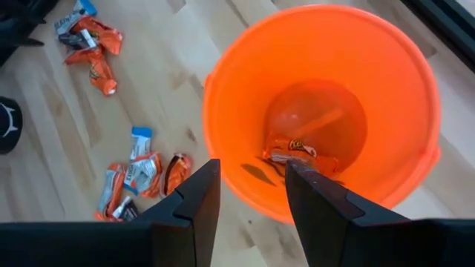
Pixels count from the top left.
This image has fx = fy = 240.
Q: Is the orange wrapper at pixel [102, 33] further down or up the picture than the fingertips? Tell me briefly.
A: In the picture, the orange wrapper at pixel [102, 33] appears further up.
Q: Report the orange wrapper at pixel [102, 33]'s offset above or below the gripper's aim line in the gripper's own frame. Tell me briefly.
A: You need 0.070 m up.
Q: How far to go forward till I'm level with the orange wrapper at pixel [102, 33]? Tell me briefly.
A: Around 0.294 m forward.
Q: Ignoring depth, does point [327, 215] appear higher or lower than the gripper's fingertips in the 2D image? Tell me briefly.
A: Point [327, 215] is lower in the 2D image.
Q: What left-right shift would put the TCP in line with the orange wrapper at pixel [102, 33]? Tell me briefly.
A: Roughly 0.212 m left for the orange wrapper at pixel [102, 33].
